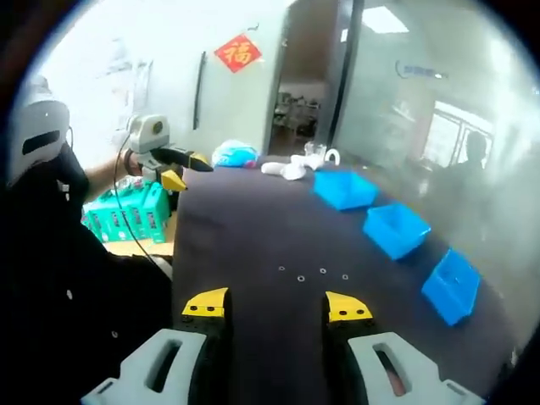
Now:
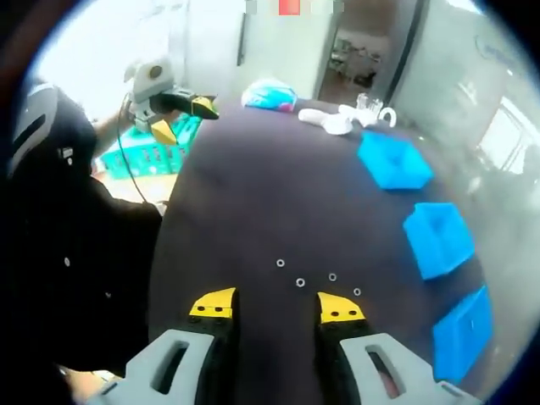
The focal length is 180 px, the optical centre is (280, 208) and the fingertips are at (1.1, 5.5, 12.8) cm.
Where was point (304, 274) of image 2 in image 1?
[301, 272]
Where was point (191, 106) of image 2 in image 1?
[188, 160]
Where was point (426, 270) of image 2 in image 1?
[394, 253]
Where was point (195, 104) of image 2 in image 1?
[192, 159]
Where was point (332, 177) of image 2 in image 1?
[299, 209]
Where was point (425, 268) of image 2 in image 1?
[393, 252]
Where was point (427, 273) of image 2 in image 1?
[396, 255]
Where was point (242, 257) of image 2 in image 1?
[250, 270]
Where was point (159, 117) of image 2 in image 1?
[165, 167]
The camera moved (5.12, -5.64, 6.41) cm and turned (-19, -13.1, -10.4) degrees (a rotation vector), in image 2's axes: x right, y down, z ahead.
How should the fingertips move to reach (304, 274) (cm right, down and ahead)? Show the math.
In image 1: (301, 272)
Lens distortion: small
With the camera's turn undone = (301, 272) rotated by (19, 13.1, 10.4) degrees = (335, 218)
Shift in y = 218 − 274 = -56 px
Pixels from centre = 218 − 208 = 10 px
Depth = (focal length × move down − pixels from centre × move ahead) / shift = (180 × (-5.64) − 10 × 6.41) / (-56) = (-1015.2 − 64.1) / (-56) = -1079.3 / (-56) = 19.3 cm
Right of the camera ≈ 2.7 cm
Down from the camera ≈ 7.5 cm
Offset = (right, down, depth) − fingertips = (2.7, 7.5, 19.3) − (1.1, 5.5, 12.8) = (1.6, 2.0, 6.5) cm
Between the fingers? no
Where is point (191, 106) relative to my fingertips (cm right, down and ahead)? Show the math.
In image 1: (188, 160)
Lens distortion: too large to triangulate
Depth by eye ≈ 21.0 cm
Right of the camera ≈ -13.2 cm
Down from the camera ≈ -15.1 cm
Offset = (right, down, depth) − fingertips = (-13.2, -15.1, 21.0) − (1.1, 5.5, 12.8) = (-14.3, -20.6, 8.2) cm
Between the fingers? no
